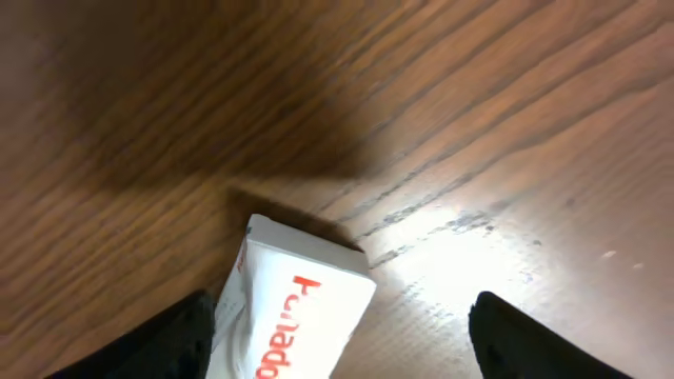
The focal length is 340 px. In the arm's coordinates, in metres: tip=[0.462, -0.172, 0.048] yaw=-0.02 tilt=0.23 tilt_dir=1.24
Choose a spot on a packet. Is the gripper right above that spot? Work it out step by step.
Packet: at (298, 291)
Going straight down, the gripper lands at: (331, 260)
Gap right in the picture ~ -0.012 m
Gap up in the picture ~ -0.012 m
Picture right, in the arm's axes = (cos(yaw), sin(yaw)) = (cos(-0.02), sin(-0.02)) = (1.000, -0.020)
Picture up, in the arm's axes = (-sin(yaw), cos(yaw)) = (0.020, 1.000)
Move = gap right * picture right + gap up * picture up = -0.012 * (1.000, -0.020) + (-0.012) * (0.020, 1.000) = (-0.012, -0.012) m
Target = tip + move = (0.462, -0.172) + (-0.012, -0.012) = (0.450, -0.184) m
Distance to move = sqrt((-0.012)**2 + (-0.012)**2) = 0.017 m
Lined up (within 0.02 m)? 0.017 < 0.02, so yes
